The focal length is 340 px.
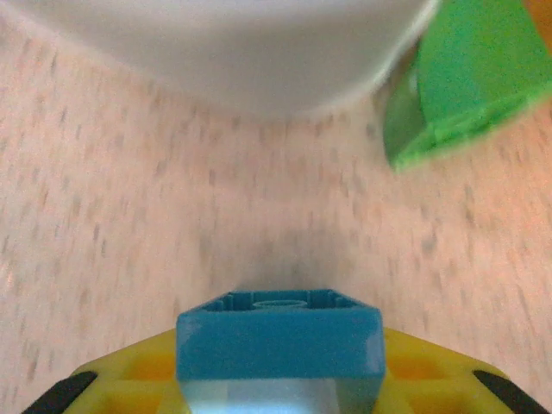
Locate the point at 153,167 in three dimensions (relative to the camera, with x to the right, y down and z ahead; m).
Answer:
(-0.040, -0.014, 0.109)

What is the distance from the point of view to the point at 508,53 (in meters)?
0.071

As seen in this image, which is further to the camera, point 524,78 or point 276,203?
point 276,203

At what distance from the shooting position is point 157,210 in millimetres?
107

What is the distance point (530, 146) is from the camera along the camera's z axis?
10.2 cm

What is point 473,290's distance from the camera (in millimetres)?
98

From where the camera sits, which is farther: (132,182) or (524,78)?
(132,182)

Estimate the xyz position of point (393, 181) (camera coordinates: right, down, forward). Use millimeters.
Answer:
(36, -9, 104)

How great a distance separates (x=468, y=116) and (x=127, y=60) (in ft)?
0.350

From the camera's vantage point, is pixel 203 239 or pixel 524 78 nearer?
pixel 524 78

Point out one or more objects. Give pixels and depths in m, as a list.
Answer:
- brick (279,332): 0.051 m

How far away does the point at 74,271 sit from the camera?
10.6 centimetres

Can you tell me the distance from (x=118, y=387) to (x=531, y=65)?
0.102 meters

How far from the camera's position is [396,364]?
7.0 centimetres

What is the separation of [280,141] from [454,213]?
0.189 ft

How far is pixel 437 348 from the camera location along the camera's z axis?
7.1 centimetres

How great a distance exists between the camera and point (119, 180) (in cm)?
10.9

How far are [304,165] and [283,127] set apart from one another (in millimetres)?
14
